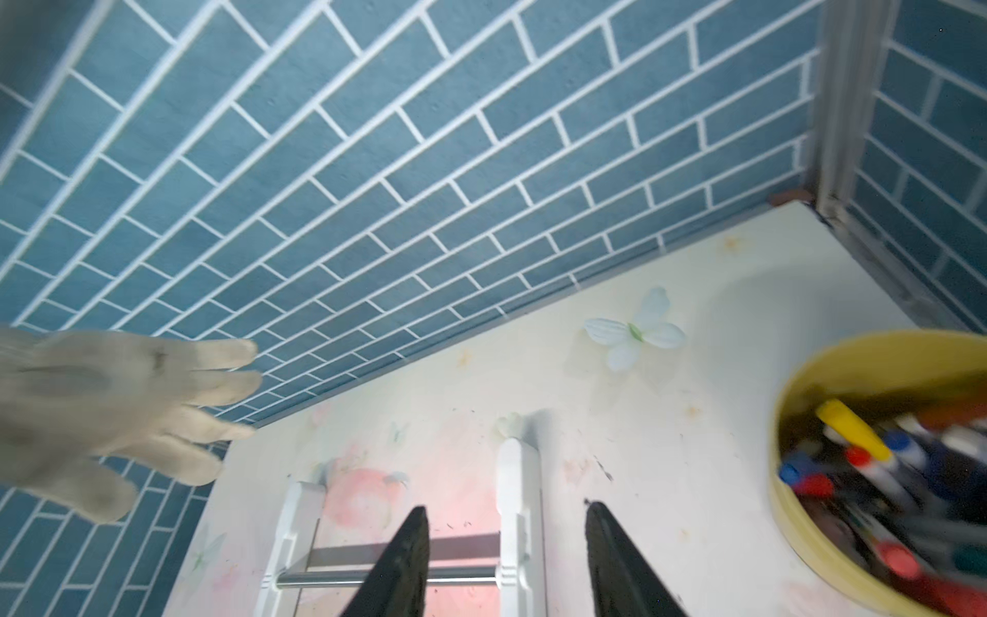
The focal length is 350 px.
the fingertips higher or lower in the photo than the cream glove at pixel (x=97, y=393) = lower
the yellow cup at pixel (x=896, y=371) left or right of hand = right
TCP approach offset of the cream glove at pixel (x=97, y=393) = 4.9 inches
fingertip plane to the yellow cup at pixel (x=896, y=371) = 3.7 inches
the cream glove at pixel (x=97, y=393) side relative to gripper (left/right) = left
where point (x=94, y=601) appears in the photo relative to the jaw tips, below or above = below
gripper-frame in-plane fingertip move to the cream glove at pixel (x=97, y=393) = left 10.7 inches / down 2.3 inches
